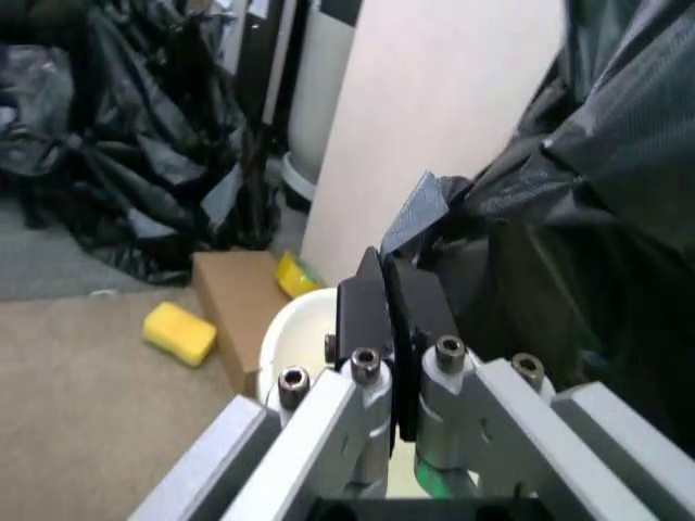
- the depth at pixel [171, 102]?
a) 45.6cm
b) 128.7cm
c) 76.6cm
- c
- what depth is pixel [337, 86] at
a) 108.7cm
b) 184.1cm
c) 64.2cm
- a
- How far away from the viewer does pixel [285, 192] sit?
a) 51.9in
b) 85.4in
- a
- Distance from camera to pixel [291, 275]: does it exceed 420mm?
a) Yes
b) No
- a
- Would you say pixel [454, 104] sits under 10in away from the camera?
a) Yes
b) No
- b
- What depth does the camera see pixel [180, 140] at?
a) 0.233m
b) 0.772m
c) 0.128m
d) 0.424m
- b
